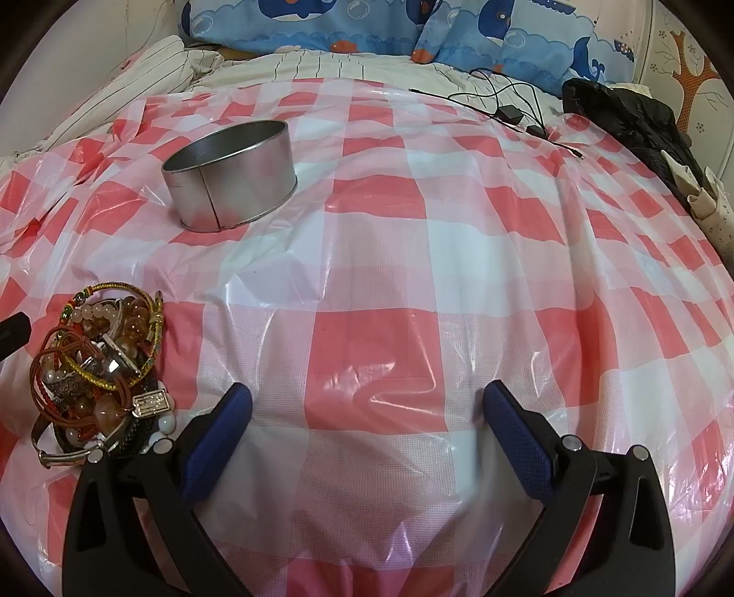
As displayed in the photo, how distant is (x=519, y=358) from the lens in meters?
0.112

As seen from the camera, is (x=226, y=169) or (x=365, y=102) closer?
(x=226, y=169)

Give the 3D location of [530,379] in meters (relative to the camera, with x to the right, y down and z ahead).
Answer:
(0.069, 0.030, 0.105)

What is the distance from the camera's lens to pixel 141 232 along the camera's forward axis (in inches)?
5.87

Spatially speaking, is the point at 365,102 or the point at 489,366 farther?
the point at 365,102

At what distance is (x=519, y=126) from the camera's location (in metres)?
0.452

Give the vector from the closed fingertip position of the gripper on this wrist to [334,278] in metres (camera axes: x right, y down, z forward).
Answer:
(-0.017, -0.051, 0.002)

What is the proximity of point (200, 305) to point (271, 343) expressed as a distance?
4.2 centimetres

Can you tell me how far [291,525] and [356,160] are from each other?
0.757 feet

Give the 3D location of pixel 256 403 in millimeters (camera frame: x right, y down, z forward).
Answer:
(-44, 36, 99)

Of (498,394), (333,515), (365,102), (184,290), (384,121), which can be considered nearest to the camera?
(333,515)

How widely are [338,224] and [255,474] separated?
0.124 metres

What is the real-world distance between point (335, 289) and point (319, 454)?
7.2cm

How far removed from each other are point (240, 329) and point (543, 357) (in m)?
0.137

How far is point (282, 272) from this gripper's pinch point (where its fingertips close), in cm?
6.8

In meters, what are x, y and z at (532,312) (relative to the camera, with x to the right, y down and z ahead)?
(0.082, 0.002, 0.125)

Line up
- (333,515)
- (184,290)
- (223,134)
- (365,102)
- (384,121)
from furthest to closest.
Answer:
(365,102), (384,121), (223,134), (184,290), (333,515)

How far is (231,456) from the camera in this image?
83 millimetres

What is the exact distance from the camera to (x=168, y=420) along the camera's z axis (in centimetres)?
8.7

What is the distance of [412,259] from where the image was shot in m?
0.137

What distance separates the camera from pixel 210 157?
0.191 metres

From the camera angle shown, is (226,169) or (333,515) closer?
(333,515)

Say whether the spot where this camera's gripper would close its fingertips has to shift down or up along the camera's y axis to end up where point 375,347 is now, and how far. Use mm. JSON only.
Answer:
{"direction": "up", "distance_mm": 21}

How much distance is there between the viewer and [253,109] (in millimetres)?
349

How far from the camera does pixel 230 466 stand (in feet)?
0.262

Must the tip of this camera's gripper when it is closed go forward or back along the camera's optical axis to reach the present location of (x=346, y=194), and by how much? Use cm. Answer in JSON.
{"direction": "forward", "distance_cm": 3.5}

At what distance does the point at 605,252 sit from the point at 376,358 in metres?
0.176
